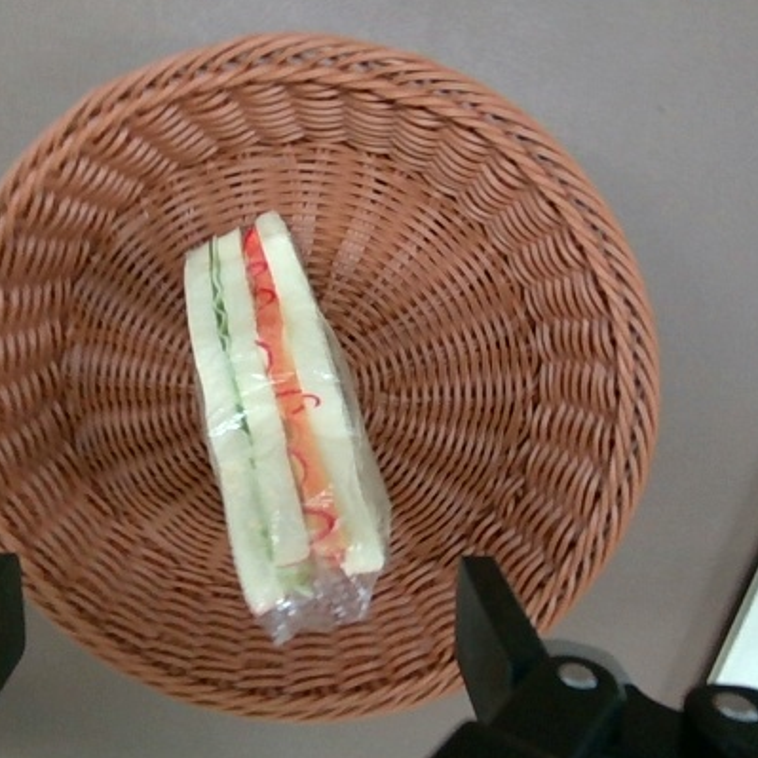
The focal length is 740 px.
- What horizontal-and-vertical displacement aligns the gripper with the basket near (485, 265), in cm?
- Approximately 9.5 cm to the right and 5.4 cm up.
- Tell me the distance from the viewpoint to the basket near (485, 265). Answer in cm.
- Around 32.5 cm.
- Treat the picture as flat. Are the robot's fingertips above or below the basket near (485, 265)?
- The robot's fingertips appear below the basket near (485, 265) in the picture.
